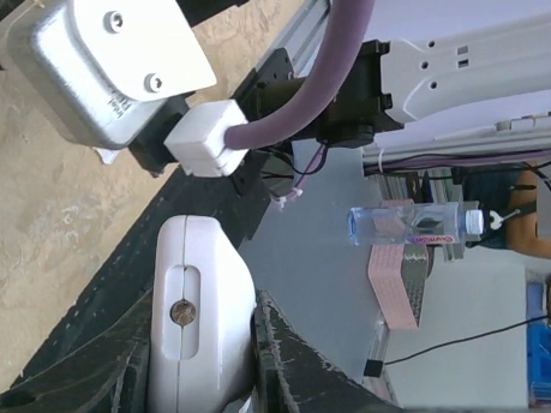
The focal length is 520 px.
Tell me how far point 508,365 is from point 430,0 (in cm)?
251.1

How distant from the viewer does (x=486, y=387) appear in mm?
2696

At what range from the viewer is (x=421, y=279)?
0.999 metres

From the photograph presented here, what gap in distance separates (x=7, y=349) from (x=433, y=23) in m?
0.662

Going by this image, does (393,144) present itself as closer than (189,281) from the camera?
No

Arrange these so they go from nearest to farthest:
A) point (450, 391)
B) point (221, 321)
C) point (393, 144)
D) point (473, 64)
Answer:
point (221, 321), point (473, 64), point (393, 144), point (450, 391)

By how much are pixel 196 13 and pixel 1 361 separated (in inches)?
8.16

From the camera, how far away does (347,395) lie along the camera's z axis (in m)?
0.073

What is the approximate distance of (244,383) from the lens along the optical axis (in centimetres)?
8.1

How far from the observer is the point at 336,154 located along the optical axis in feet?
2.489

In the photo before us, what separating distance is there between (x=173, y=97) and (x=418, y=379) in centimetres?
292.9

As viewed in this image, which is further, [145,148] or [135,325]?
[145,148]

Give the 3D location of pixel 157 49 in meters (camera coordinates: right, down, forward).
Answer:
(-0.033, -0.044, 0.142)

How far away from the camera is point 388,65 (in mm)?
444

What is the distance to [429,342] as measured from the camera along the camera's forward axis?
2.911 m

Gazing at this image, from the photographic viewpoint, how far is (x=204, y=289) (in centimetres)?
10.2

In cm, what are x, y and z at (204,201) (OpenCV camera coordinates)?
(-6.3, -0.5, 44.9)

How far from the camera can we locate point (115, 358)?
0.090 meters

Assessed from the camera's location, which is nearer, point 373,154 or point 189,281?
point 189,281

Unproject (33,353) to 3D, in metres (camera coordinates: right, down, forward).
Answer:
(-0.139, 0.084, 0.285)

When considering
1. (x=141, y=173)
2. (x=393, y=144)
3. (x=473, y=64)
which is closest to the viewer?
(x=141, y=173)

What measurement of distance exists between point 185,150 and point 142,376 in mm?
77

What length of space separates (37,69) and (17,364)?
0.693ft
